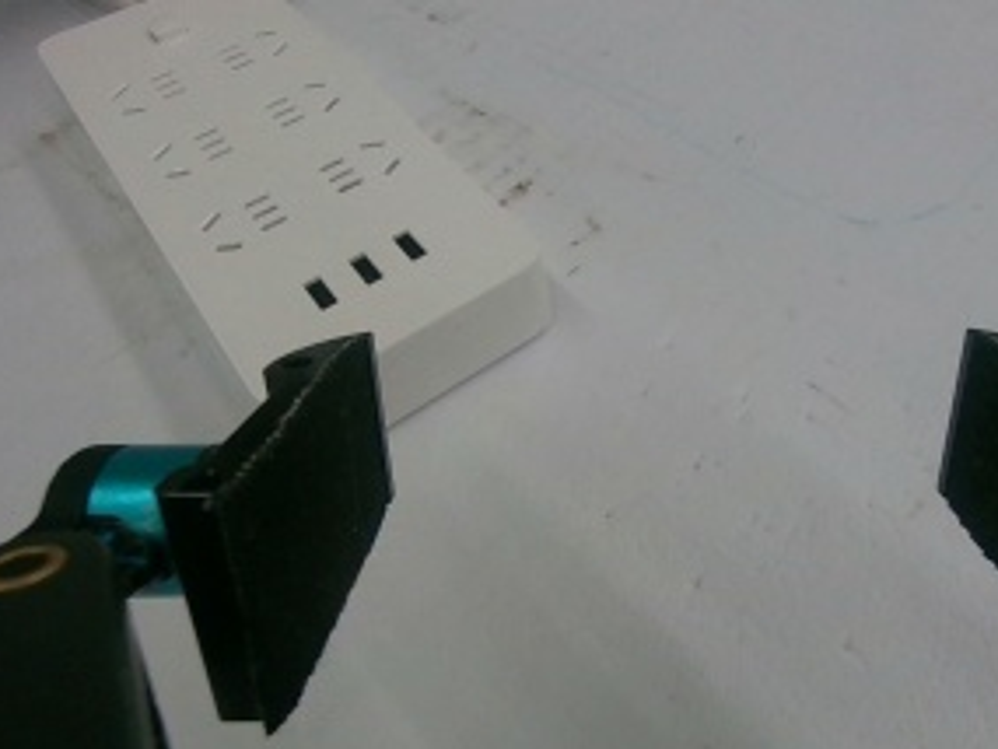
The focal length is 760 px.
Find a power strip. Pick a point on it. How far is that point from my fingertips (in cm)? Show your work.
Where the fingertips would meet: at (665, 463), depth: about 11.2 cm
Power strip: at (330, 236), depth: about 21.8 cm
Ahead = object depth - fingertip depth = 21.8 - 11.2 = 10.6 cm
Right of the fingertips: about -8.7 cm
Down from the fingertips: about -5.9 cm
Distance = sqrt(ahead^2 + right^2 + down^2) = sqrt(10.6^2 + (-8.7)^2 + (-5.9)^2) = 14.9 cm
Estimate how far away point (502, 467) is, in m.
0.209
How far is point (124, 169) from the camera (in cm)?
24.0
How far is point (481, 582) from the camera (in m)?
0.191
